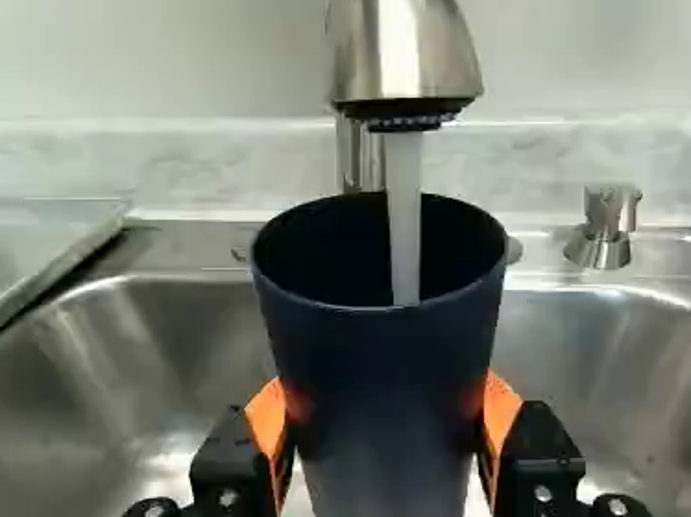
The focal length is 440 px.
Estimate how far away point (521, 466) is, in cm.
12.6
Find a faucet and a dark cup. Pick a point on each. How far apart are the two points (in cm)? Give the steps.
Faucet: pixel (599, 244), depth ≈ 37.0 cm
Dark cup: pixel (320, 281), depth ≈ 16.9 cm
Gap across the image ≈ 20.9 cm
Depth gap = 37.0 − 16.9 = 20.1 cm
Distance = √(gap across the image² + depth gap²) = √(20.9² + 20.1²) = 29.0 cm
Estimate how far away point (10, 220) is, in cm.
48.5
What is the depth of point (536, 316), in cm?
36.5
